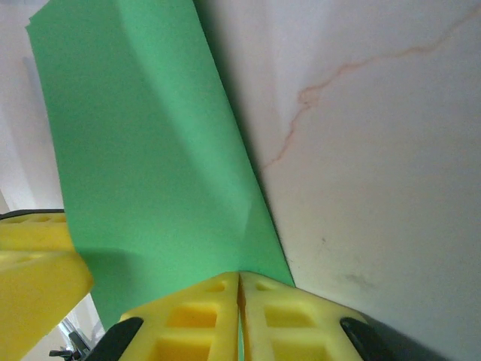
- So is the paper at (135, 150) left of the fingers, or right of them?
- left
